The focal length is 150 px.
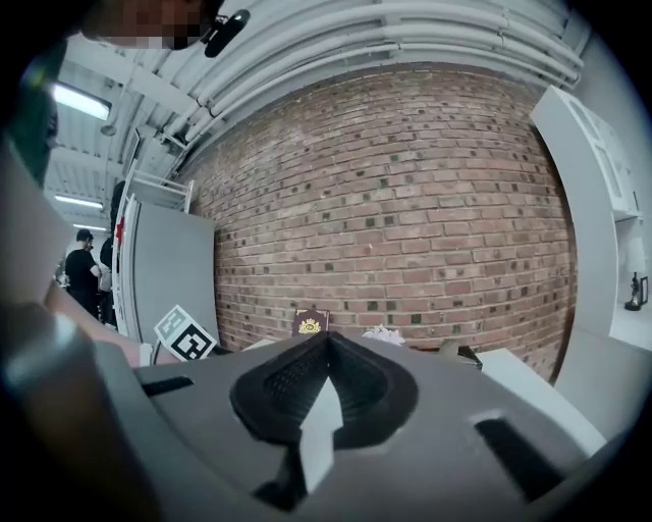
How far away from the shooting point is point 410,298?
562 mm

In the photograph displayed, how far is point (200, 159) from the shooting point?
127.7 centimetres

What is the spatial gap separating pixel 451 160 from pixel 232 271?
1.344m

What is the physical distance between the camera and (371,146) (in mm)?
641

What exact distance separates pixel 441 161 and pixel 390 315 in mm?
709

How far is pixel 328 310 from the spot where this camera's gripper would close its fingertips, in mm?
600

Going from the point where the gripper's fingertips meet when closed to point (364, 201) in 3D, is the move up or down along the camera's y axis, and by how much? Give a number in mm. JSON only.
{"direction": "up", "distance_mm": 292}

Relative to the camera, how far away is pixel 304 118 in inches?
31.15

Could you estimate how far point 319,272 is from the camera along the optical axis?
69.9 cm

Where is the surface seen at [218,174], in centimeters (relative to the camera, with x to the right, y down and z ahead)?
(-93.7, -69.4, 106.6)

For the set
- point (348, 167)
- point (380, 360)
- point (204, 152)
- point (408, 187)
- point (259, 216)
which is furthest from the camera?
point (204, 152)

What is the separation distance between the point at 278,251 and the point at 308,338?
28.94 inches

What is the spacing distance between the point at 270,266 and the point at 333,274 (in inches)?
14.05

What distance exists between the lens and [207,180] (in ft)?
3.715

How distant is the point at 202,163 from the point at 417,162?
195.9 centimetres

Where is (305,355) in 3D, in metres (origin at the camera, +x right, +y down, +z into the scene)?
(-0.013, 0.055, 0.077)

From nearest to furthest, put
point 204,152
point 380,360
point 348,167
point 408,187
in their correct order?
1. point 380,360
2. point 408,187
3. point 348,167
4. point 204,152

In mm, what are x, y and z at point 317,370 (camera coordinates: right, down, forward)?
(-7, 75, 87)

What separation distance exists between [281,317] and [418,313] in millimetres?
648

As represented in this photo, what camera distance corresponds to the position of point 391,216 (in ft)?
1.976

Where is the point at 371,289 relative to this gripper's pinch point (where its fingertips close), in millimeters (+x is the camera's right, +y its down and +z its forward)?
(186, 84, 510)

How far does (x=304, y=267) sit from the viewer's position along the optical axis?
0.727 meters

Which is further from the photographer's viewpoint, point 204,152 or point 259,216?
point 204,152

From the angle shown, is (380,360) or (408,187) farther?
(408,187)

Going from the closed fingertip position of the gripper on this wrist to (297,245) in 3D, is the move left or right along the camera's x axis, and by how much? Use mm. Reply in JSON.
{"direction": "left", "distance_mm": 141}

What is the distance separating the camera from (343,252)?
0.665m
